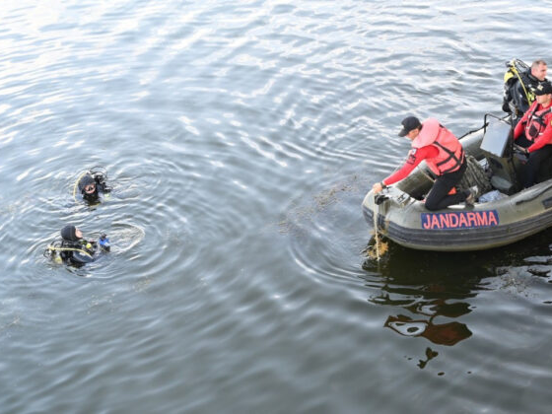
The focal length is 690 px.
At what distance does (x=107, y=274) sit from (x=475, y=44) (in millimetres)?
9210

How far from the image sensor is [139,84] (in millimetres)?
14875

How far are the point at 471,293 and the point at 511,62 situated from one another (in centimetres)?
407

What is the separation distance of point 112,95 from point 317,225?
22.5ft

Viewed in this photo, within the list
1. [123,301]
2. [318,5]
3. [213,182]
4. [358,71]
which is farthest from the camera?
[318,5]

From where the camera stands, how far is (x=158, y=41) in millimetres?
16843

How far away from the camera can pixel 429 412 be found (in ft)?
21.8

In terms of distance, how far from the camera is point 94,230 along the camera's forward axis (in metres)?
10.3

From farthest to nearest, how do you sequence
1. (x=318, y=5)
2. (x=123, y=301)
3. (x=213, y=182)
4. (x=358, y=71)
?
(x=318, y=5)
(x=358, y=71)
(x=213, y=182)
(x=123, y=301)

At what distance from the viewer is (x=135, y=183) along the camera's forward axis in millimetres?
11362

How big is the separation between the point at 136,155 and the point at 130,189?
1.21m

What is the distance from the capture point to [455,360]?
286 inches

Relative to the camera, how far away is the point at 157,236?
10.0 m

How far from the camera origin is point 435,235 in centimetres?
853

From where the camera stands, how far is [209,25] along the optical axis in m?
17.5

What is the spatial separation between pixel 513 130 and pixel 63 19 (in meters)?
14.3

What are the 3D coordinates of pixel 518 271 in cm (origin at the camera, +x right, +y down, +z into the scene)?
(297, 79, 834)

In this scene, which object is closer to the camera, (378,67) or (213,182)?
(213,182)

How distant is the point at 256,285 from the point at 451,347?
263cm

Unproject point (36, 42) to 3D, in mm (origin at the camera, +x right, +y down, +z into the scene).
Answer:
(-6221, -4273, 17989)

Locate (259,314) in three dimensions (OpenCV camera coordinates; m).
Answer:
(-0.20, 1.31, 8.34)

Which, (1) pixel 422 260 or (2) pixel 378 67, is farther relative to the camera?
(2) pixel 378 67

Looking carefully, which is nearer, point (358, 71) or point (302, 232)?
point (302, 232)
